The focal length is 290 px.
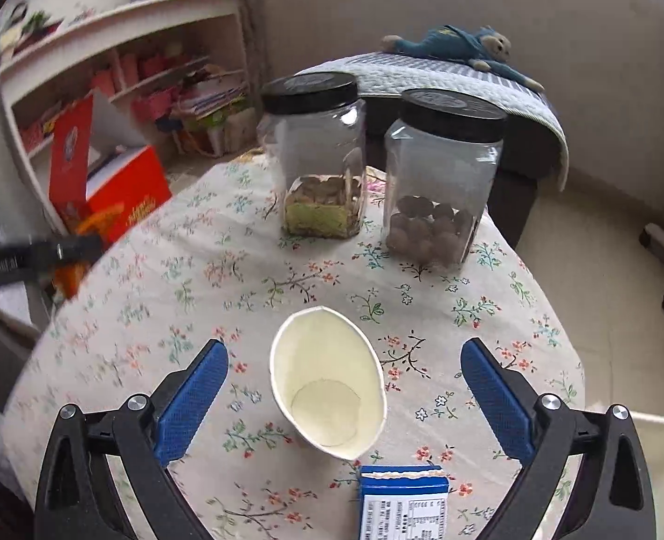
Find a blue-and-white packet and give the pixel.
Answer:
[402,514]

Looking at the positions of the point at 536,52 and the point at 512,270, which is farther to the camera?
the point at 536,52

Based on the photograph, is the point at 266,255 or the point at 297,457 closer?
the point at 297,457

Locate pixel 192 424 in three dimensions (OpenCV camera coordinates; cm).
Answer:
(-4.6, 5.1, 7.7)

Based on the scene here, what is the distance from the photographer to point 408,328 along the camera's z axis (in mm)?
235

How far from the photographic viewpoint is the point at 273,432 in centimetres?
18.6

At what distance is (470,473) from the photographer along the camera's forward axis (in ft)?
0.486

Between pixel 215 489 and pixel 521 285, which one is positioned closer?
pixel 215 489

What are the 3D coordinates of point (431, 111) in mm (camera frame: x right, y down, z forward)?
(70, -113, 175)

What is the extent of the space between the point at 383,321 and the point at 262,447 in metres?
0.144

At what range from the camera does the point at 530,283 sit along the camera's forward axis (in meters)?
0.266

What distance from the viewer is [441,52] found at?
21.88 inches

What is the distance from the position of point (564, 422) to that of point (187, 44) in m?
1.521

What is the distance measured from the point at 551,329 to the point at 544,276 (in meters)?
0.459

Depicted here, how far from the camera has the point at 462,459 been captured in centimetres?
15.7

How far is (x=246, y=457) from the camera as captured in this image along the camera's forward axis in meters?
0.173

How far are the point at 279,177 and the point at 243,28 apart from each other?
3.782ft

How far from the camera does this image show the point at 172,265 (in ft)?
1.018
